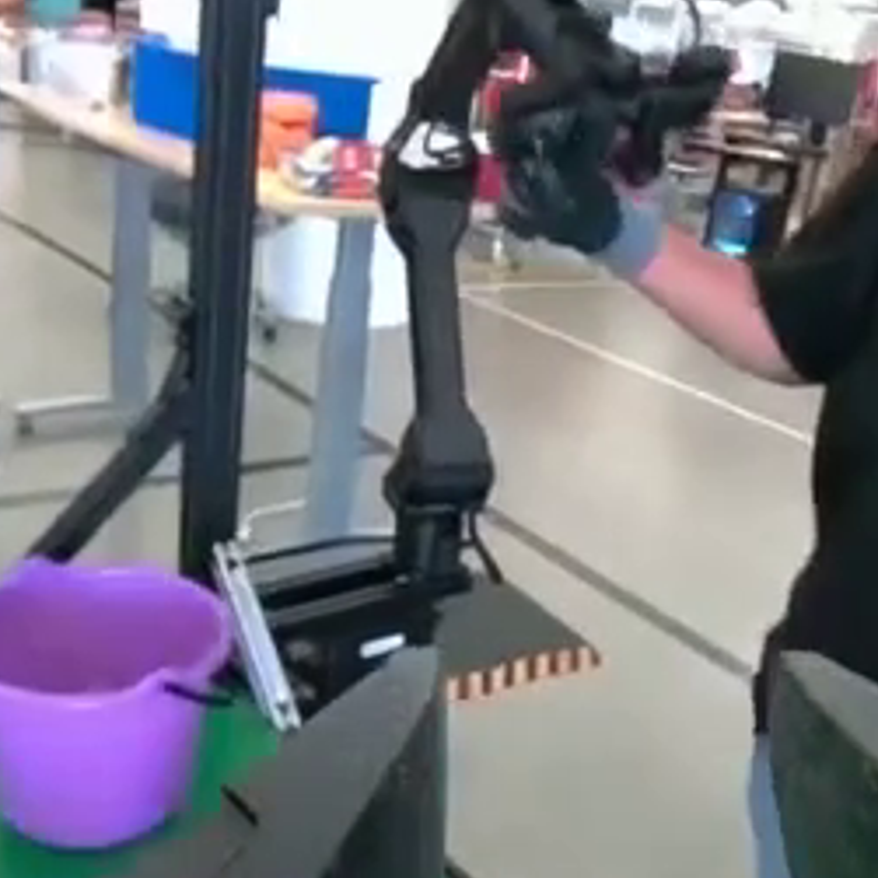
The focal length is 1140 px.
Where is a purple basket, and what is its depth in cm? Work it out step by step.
Position in the image: (75, 645)
Edges: (71, 848), (90, 573)
Size in the image = sqrt((90 - 71)**2 + (848 - 573)**2) = 276 px
Real size ~ 17.2 cm
Depth = focal length * real size / size in the image = 1140 * 17.2 / 276 = 71.0 cm
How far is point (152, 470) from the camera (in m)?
0.837
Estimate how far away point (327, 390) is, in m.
3.117
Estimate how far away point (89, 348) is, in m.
4.000
